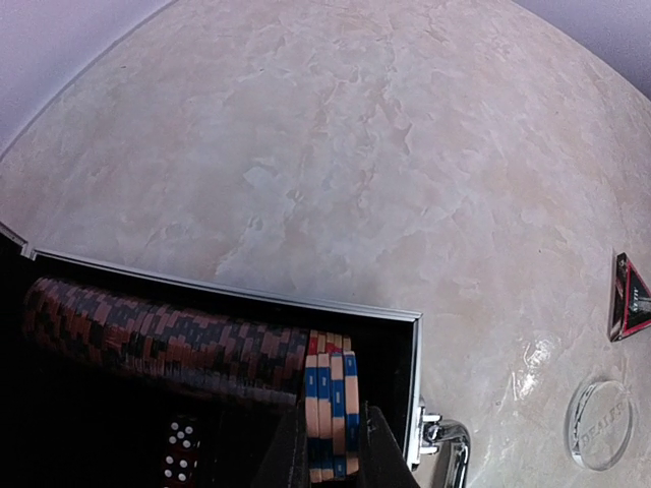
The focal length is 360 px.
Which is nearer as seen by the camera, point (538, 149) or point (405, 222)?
point (405, 222)

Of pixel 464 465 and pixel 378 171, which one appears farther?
pixel 378 171

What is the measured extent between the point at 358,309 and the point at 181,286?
0.079 metres

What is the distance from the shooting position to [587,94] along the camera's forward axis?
28.3 cm

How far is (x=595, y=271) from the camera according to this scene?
20.8cm

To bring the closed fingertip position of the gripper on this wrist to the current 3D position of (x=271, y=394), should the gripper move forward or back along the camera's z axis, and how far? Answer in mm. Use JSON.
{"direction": "forward", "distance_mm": 35}

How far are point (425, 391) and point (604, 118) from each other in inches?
12.77

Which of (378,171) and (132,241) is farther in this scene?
(378,171)

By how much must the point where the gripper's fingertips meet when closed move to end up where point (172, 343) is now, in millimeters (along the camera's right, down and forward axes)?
(-62, -12, 36)

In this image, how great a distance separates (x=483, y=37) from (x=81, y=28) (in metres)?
0.379

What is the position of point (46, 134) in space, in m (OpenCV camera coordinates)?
(-0.219, -0.086, 0.212)

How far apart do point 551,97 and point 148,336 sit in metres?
0.360

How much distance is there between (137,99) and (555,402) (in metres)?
0.351

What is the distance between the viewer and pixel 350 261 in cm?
19.6

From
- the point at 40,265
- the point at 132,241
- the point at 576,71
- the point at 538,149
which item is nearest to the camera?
the point at 40,265

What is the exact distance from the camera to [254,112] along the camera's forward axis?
0.750 ft

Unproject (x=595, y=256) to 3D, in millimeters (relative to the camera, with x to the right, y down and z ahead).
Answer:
(197, 9, 213)

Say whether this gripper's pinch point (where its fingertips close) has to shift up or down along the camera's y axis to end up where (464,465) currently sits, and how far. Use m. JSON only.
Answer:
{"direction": "down", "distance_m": 0.062}

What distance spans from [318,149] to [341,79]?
0.225ft

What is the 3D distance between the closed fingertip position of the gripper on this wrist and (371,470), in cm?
3.6

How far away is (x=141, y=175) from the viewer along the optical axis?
20.5 cm

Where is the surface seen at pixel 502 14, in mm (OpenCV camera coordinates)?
(201, -263, 318)

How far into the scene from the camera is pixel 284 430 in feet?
0.239

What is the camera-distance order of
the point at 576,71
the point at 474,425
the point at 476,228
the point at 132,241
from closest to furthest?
the point at 474,425, the point at 132,241, the point at 476,228, the point at 576,71

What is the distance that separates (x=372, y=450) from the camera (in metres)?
0.066

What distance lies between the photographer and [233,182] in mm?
208

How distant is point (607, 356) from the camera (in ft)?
0.610
